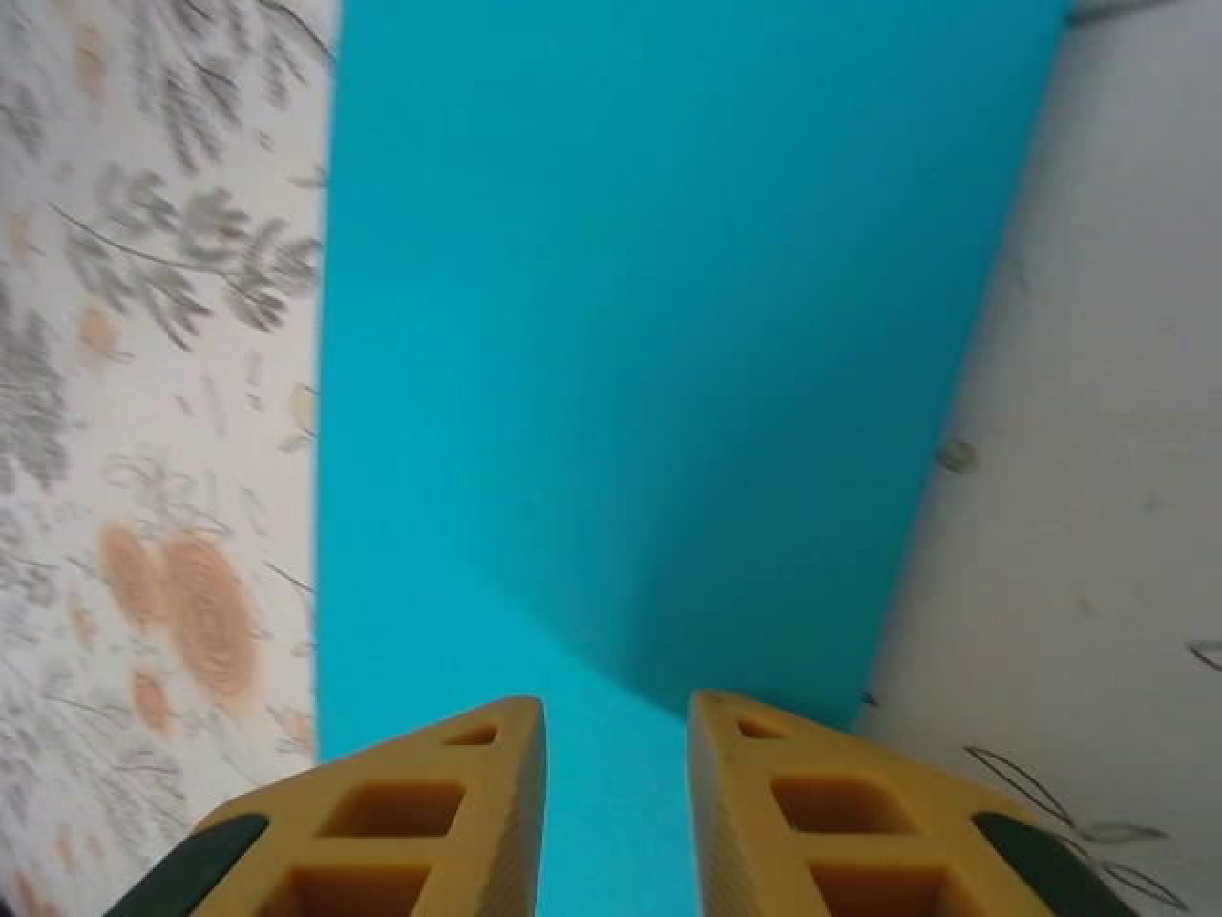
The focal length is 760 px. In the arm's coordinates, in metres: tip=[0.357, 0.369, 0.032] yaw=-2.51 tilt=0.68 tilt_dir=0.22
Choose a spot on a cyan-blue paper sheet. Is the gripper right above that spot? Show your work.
Cyan-blue paper sheet: at (659, 249)
Where the gripper would land: (658, 700)
Gap right in the picture ≈ 0.000 m
Gap up in the picture ≈ 0.058 m
Picture right, in the arm's axes = (cos(yaw), sin(yaw)) = (cos(-2.51), sin(-2.51)) = (-0.807, -0.590)
Picture up, in the arm's axes = (-sin(yaw), cos(yaw)) = (0.590, -0.807)
Move = gap right * picture right + gap up * picture up = 0.000 * (-0.807, -0.590) + 0.058 * (0.590, -0.807) = (0.034, -0.047) m
Target = tip + move = (0.357, 0.369) + (0.034, -0.047) = (0.391, 0.322) m
Length of the move = sqrt(0.034^2 + (-0.047)^2) = 0.058 m
Lined up (within 0.02 m)? 0.058 >= 0.02, so no
